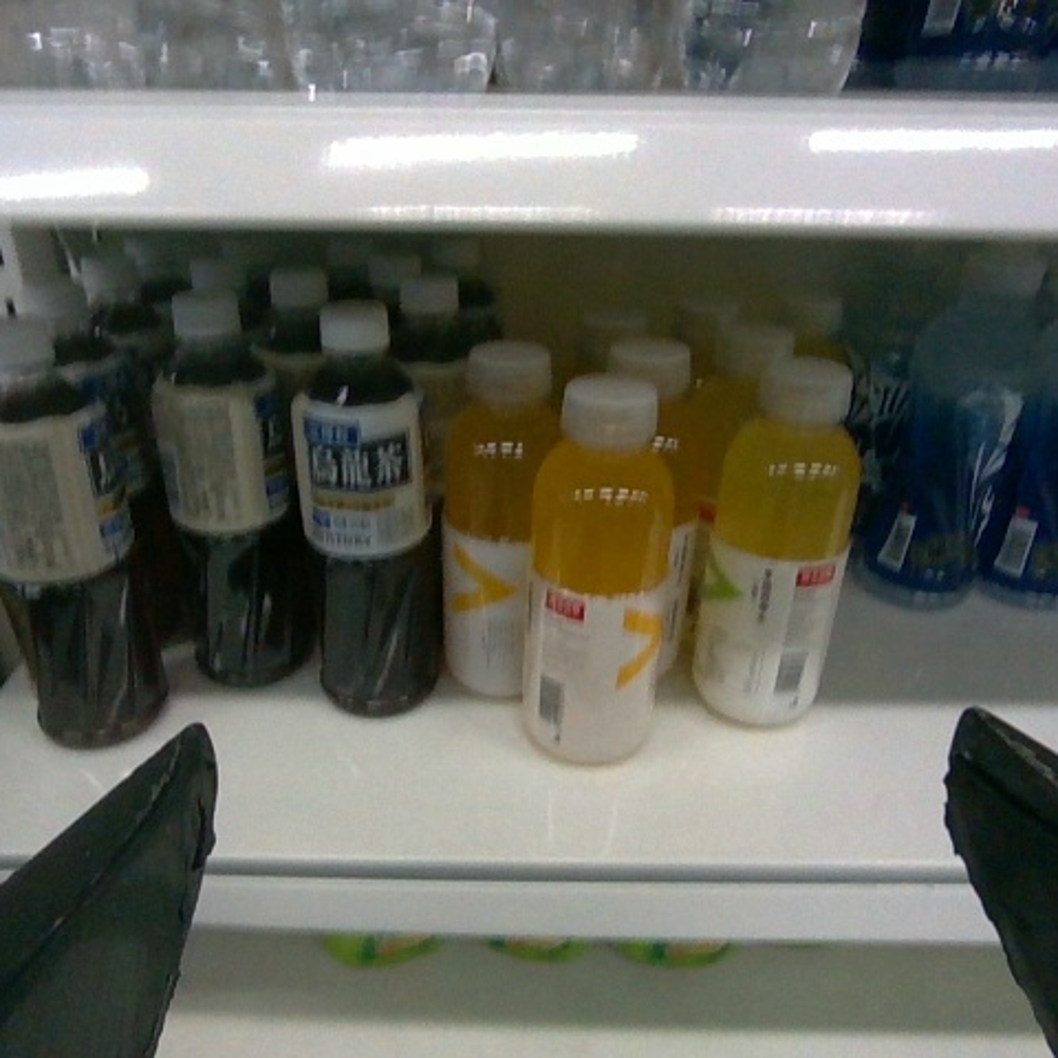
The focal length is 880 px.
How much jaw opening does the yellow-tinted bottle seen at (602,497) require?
Somewhere near 2.4 in.
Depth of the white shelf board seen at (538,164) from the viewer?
I'd say 9.5 in.
